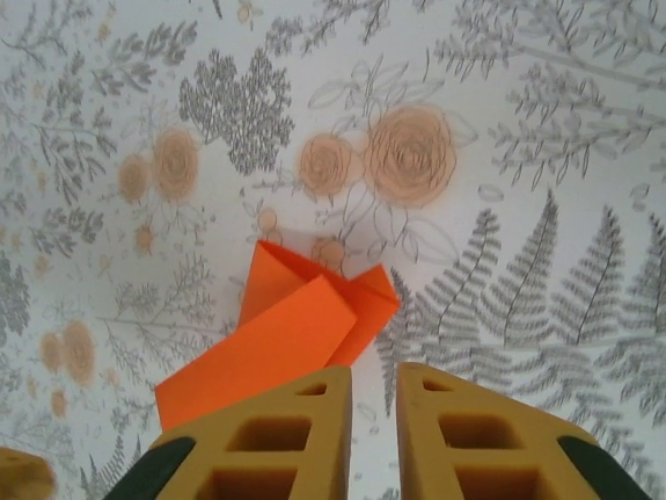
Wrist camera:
* **gripper tip distance to the paper seen at (x=309, y=319) (centimeters):** 7.7
